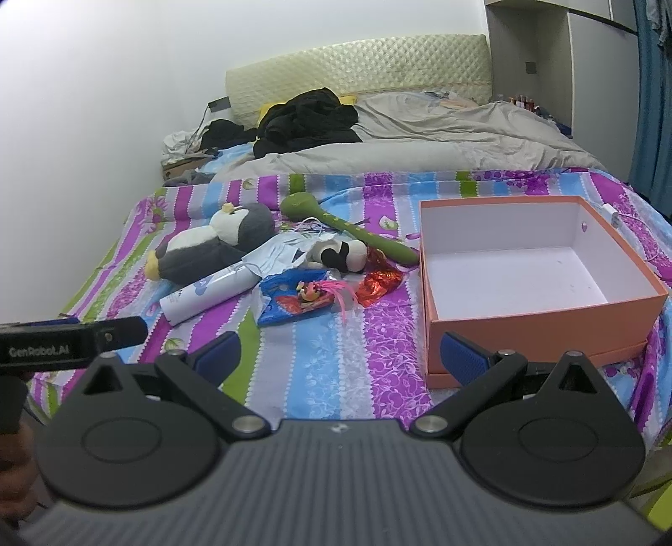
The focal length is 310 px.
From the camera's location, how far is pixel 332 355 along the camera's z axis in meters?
0.435

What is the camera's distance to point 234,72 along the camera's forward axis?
180.7 cm

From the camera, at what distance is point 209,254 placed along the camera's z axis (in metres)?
0.620

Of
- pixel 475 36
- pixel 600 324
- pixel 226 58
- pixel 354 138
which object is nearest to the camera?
pixel 600 324

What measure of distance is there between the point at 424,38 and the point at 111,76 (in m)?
1.926

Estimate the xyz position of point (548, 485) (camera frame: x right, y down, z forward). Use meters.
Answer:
(0.035, 0.038, 0.033)

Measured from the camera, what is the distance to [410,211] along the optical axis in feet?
2.400

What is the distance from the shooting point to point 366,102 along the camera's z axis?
47.89 inches

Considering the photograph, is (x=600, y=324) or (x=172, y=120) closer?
(x=600, y=324)

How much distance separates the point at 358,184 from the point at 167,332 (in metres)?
0.614

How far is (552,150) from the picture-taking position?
0.777 m

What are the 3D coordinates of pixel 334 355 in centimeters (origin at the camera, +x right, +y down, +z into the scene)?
(-0.9, 13.7, 43.3)

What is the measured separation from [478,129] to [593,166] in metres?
0.452

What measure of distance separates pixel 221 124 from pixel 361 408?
202.7 centimetres

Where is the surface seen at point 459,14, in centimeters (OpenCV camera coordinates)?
(80.1, -166.2, 152.2)

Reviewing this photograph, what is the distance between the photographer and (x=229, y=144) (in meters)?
1.809

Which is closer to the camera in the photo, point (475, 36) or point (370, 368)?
point (370, 368)

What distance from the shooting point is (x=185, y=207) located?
92.8 cm

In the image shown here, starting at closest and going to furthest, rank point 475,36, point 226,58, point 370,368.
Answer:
point 370,368 → point 475,36 → point 226,58

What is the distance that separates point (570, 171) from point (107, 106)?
6.966ft

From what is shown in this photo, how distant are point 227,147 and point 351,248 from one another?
1609 mm

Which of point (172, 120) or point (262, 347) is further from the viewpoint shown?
point (172, 120)

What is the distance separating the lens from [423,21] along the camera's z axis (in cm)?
158.4
